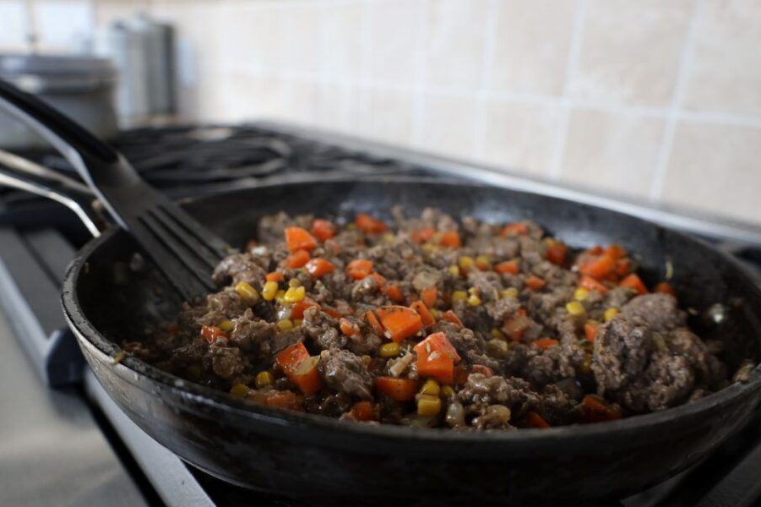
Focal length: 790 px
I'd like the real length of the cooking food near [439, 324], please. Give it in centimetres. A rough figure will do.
about 25 centimetres
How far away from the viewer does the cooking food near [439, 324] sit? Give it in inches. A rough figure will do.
about 12 inches
